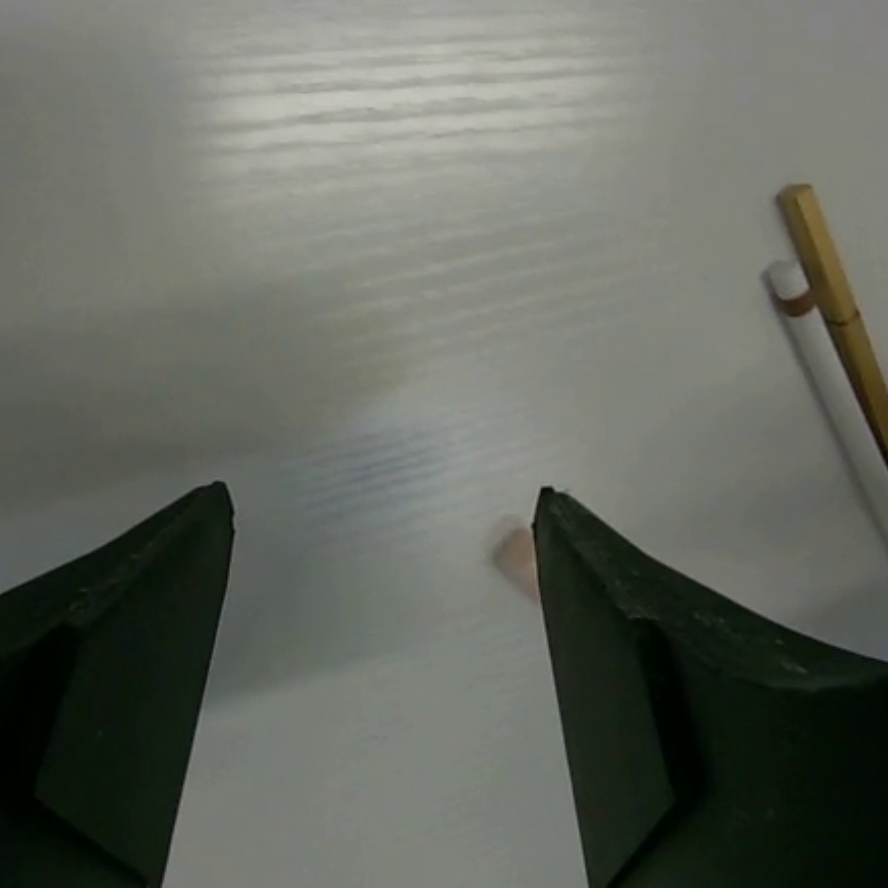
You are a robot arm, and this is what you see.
[request] Which edge of the photo, left or right, is the white stick at column 787, row 279 nearer to? Answer in JSON.
[reply] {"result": "right"}
[request] To drag the white stick at column 787, row 279 away from the centre of the photo, which way should it be pulled, left or right? Answer in JSON.
[reply] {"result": "right"}
[request] Would cropping away the left half of the photo leave the gold stick at column 801, row 208 in it? Answer in JSON.
[reply] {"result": "yes"}
